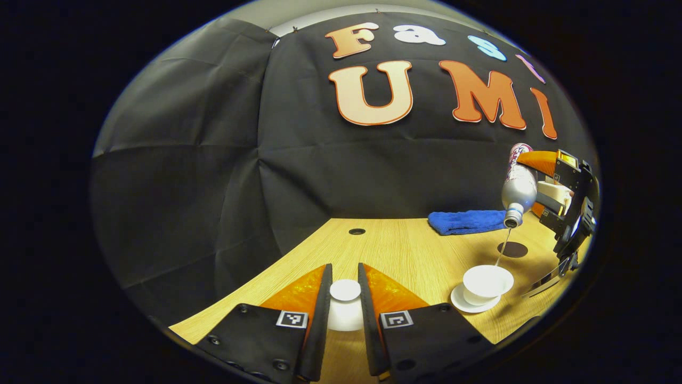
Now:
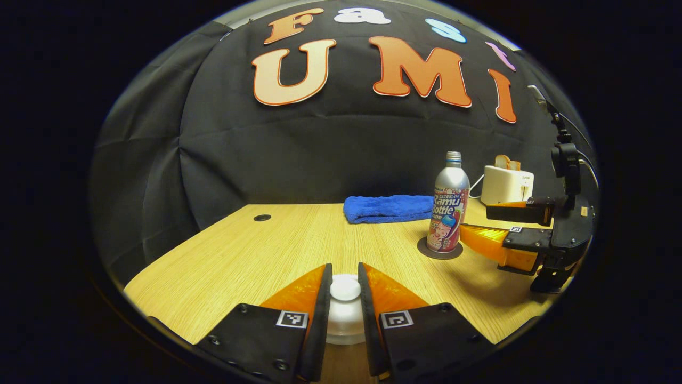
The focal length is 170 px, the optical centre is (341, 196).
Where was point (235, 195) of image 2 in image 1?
[319, 209]
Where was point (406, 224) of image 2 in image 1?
[485, 235]
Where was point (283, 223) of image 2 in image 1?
[381, 236]
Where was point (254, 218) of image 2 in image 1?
[349, 232]
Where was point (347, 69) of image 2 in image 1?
[427, 93]
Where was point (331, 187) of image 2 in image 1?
[415, 204]
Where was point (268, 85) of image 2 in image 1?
[354, 103]
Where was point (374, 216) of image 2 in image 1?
[460, 229]
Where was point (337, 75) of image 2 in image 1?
[419, 99]
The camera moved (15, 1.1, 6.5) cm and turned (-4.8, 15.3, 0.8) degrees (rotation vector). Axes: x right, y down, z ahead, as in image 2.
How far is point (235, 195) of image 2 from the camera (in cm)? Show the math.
In image 1: (319, 209)
Lens distortion: too large to triangulate
Depth by eye ~ 56.8 cm
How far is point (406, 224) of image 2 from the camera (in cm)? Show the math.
In image 1: (485, 235)
Lens distortion: too large to triangulate
Depth by eye ~ 40.9 cm
